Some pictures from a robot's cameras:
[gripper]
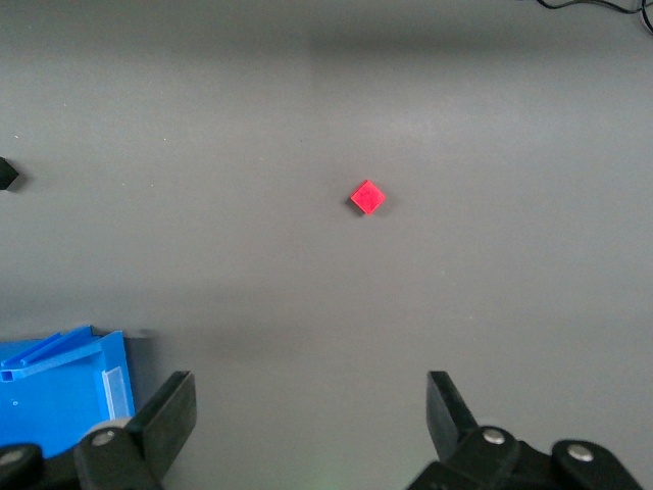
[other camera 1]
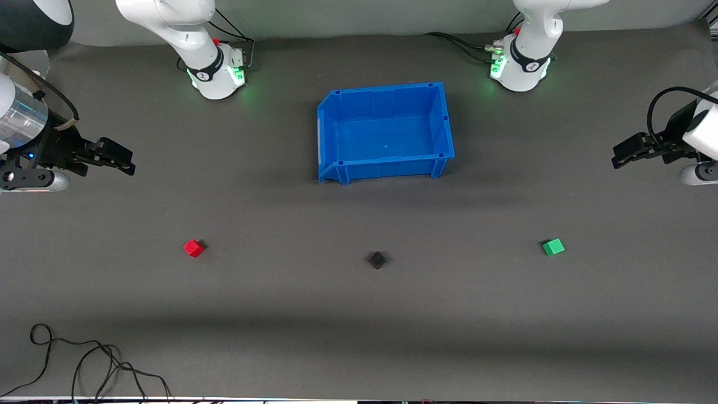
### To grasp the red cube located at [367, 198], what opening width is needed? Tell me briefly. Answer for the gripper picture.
Best guess: 0.039 metres.

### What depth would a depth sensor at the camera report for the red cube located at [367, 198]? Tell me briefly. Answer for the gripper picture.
Close to 0.565 metres.

